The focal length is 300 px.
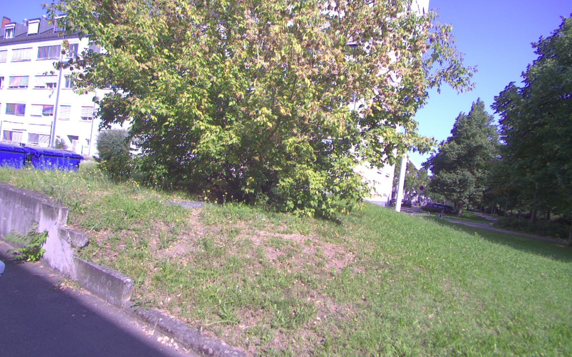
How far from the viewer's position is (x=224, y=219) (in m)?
4.95

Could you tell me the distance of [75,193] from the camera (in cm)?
514

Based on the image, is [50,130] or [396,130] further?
[50,130]

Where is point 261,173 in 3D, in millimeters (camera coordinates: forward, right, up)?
(7198, -578, 120)

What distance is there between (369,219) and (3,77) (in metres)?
47.1

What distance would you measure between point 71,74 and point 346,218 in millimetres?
7282

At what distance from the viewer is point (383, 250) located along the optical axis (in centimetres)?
517

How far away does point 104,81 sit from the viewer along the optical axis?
663 cm

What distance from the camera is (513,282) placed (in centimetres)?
482

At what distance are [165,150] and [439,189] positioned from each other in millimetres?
33337

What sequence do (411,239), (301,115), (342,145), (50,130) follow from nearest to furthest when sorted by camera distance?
(301,115) → (411,239) → (342,145) → (50,130)

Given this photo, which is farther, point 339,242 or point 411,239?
point 411,239

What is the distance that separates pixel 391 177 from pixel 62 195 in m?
22.2

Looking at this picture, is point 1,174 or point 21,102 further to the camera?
point 21,102

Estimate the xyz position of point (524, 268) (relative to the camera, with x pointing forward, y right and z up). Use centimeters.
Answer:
(593, 476, -174)

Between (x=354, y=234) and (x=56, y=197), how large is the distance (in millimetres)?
4970

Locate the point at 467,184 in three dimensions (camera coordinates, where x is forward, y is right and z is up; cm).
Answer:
(3243, 1959, -68)

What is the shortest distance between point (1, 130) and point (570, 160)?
51.8m

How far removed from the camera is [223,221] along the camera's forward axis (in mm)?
4932

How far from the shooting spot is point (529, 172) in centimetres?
1522

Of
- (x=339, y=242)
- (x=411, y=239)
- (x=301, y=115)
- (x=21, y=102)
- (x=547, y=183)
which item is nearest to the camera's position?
(x=339, y=242)

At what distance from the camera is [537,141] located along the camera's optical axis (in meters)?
16.8

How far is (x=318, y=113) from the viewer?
4.46m
